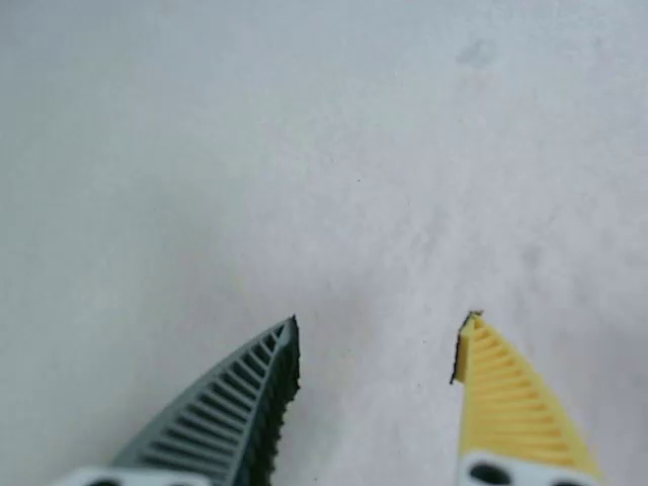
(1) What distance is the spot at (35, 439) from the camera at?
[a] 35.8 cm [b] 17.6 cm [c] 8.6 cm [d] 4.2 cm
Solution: [b] 17.6 cm
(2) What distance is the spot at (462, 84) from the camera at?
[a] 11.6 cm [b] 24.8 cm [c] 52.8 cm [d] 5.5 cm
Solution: [b] 24.8 cm
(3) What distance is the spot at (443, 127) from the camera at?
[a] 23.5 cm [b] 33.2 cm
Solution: [a] 23.5 cm
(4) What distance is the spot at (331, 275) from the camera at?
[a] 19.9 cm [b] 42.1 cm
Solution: [a] 19.9 cm
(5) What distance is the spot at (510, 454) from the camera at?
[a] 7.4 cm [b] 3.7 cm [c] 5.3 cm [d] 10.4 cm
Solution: [a] 7.4 cm
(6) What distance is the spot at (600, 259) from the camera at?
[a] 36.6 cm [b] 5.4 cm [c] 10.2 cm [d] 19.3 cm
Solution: [d] 19.3 cm
